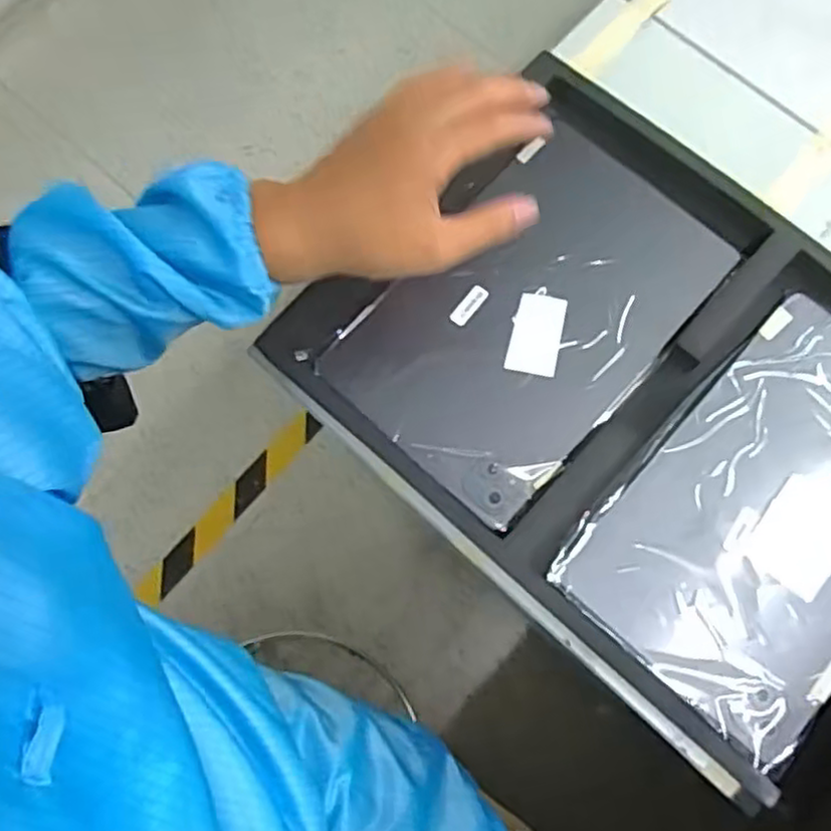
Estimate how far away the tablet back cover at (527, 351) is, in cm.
49.3
